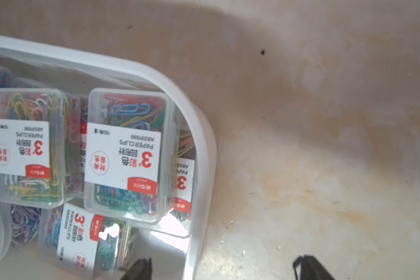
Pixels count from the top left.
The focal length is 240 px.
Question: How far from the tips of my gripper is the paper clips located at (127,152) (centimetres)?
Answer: 8.1 cm

